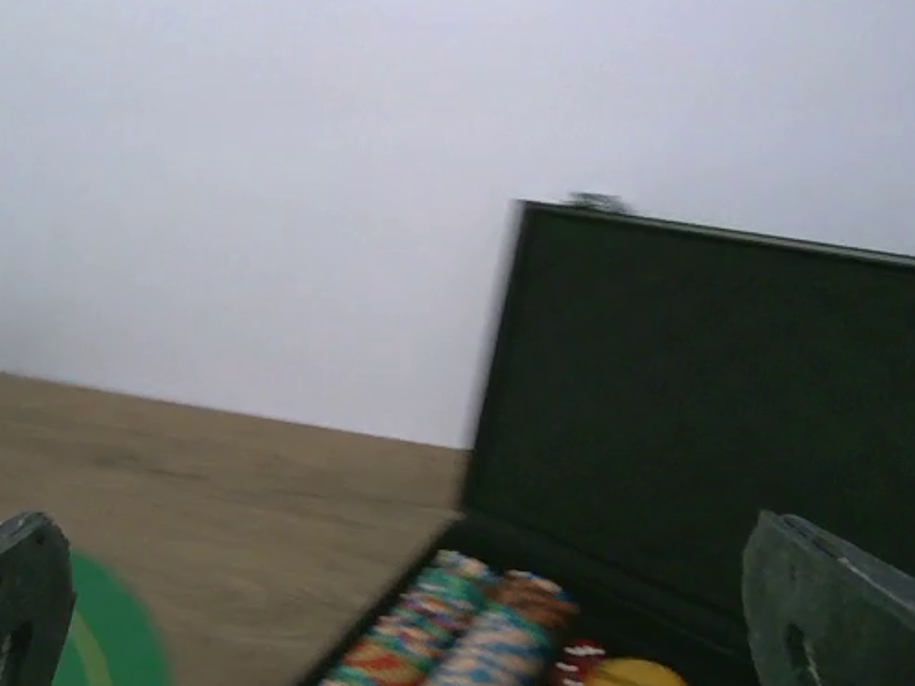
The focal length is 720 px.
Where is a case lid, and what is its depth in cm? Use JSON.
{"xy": [692, 377], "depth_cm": 38.9}
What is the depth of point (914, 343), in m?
0.334
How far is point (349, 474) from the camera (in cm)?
56.0
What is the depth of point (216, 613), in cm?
45.4
